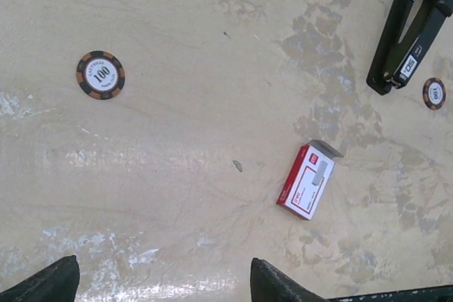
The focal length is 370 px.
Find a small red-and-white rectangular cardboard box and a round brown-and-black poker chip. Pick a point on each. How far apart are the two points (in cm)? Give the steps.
Small red-and-white rectangular cardboard box: pixel (305, 185), depth ≈ 37.6 cm
Round brown-and-black poker chip: pixel (101, 70), depth ≈ 30.8 cm
Offset in the image plane ≈ 21.2 cm
Depth offset = 37.6 - 30.8 = 6.8 cm
Total distance = √(offset in the image plane² + depth offset²) = √(21.2² + 6.8²) = 22.3 cm
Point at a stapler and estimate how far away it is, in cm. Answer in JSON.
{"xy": [399, 55], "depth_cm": 39.8}
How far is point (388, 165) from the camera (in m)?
0.440
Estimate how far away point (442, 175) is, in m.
0.478
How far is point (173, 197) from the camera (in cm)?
33.9
